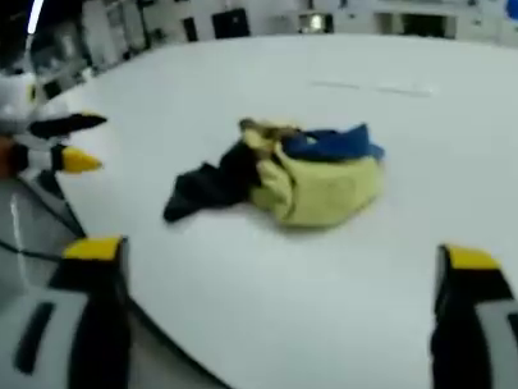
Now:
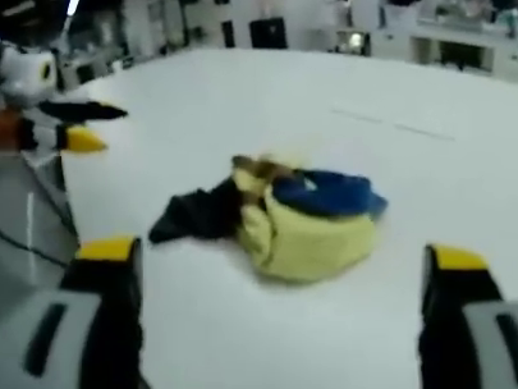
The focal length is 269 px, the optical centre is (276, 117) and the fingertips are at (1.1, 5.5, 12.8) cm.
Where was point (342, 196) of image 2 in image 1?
[345, 143]
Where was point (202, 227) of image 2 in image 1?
[217, 195]
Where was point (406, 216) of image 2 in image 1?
[402, 166]
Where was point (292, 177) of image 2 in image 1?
[295, 135]
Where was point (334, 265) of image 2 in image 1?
[348, 207]
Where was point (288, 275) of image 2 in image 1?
[310, 223]
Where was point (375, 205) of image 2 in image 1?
[375, 151]
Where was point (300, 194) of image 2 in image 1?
[307, 147]
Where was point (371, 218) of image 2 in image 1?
[375, 160]
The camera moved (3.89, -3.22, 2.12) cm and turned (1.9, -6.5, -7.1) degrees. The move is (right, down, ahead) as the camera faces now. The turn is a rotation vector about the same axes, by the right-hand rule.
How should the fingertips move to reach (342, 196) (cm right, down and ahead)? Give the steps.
Same point in image 1: (345, 143)
Lens distortion: small
Without the rotation = (345, 143) rotated by (-1.9, 6.5, 7.1) degrees = (374, 164)
Shift in x = 374 − 342 = 32 px
Pixels from centre = 374 − 276 = 98 px
Depth = (focal length × move right − pixels from centre × move ahead) ÷ shift = (269 × 3.89 − 98 × 2.12) ÷ 32 = (1046.41 − 207.76) ÷ 32 = 838.65 ÷ 32 = 26.2 cm
Right of the camera ≈ 6.8 cm
Down from the camera ≈ 8.1 cm
From the fingertips = (right, down, depth) − fingertips = (6.8, 8.1, 26.2) − (1.1, 5.5, 12.8) = (5.7, 2.6, 13.4) cm
Between the fingers? no
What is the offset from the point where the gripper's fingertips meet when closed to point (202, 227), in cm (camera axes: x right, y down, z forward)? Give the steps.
Same point in image 1: (217, 195)
Lens distortion: too large to triangulate
Depth by eye ≈ 29.8 cm
Right of the camera ≈ -8.9 cm
Down from the camera ≈ 13.2 cm
From the fingertips = (right, down, depth) − fingertips = (-8.9, 13.2, 29.8) − (1.1, 5.5, 12.8) = (-10.0, 7.7, 17.0) cm
Between the fingers? no
